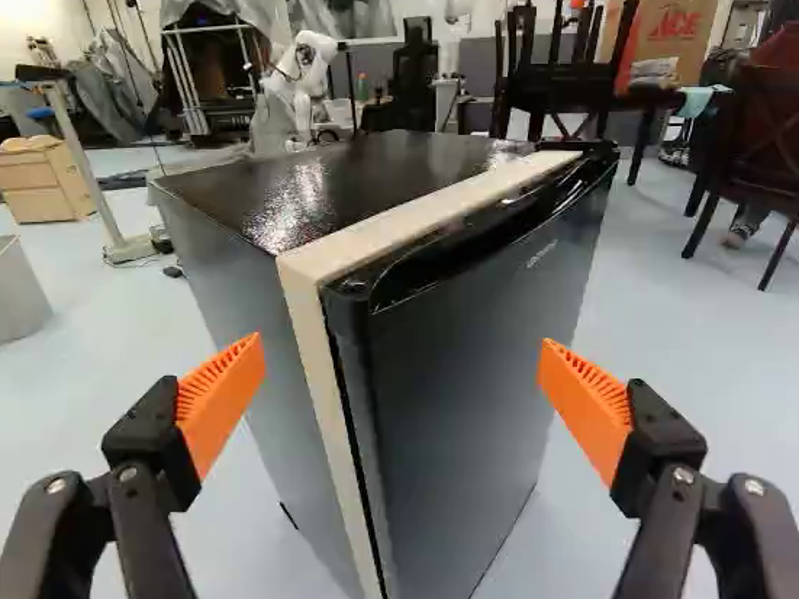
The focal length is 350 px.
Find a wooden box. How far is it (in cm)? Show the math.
Location: (38, 180)
Opposite edges: (22, 147), (56, 219)
Size in pixels = sqrt((56 - 22)^2 + (219 - 147)^2) = 80 px
Real size: about 54.9 cm
Depth = focal length * real size / size in pixels = 350 * 54.9 / 80 = 240.2 cm
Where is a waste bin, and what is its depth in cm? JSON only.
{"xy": [9, 289], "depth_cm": 135.3}
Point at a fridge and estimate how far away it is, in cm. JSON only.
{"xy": [402, 267], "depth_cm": 23.1}
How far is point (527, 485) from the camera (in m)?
0.74
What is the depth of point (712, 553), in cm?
10.1
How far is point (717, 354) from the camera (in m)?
1.19
